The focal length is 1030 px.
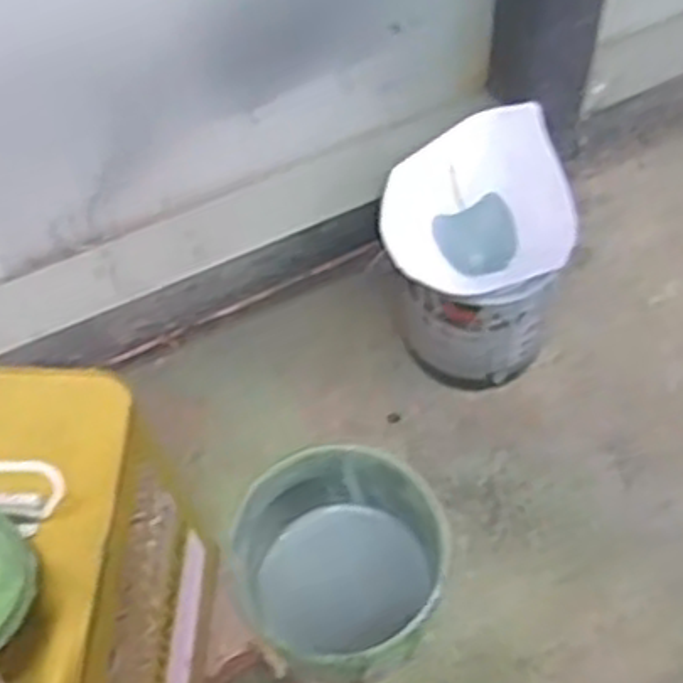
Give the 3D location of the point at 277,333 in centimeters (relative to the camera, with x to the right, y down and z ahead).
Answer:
(-4.7, -0.6, 77.2)

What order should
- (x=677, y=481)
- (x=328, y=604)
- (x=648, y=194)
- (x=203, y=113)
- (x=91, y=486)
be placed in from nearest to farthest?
1. (x=328, y=604)
2. (x=91, y=486)
3. (x=203, y=113)
4. (x=677, y=481)
5. (x=648, y=194)

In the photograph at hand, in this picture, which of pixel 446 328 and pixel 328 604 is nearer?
pixel 328 604

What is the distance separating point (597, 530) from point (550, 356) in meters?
0.143

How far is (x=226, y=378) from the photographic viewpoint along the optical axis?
771mm

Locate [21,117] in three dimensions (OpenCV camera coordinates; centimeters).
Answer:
(-19.0, -13.3, 63.4)

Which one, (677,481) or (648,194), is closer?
(677,481)

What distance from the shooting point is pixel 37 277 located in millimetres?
686

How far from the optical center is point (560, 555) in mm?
702

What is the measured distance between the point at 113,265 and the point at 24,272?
0.056 m

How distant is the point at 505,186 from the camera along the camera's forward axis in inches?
27.12

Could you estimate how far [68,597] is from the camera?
45.4 centimetres

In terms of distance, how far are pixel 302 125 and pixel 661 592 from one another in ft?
1.287

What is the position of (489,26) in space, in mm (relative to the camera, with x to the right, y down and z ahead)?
(95, -201, 668)

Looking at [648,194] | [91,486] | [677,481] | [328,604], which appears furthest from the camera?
[648,194]

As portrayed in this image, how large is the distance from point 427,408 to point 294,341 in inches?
4.36

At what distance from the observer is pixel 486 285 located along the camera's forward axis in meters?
0.658

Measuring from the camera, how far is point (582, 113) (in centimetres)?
72.6

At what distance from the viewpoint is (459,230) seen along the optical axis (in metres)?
0.709

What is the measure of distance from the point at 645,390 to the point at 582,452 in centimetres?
7.2

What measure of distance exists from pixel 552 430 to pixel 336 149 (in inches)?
10.06

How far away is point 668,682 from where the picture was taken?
0.654 metres
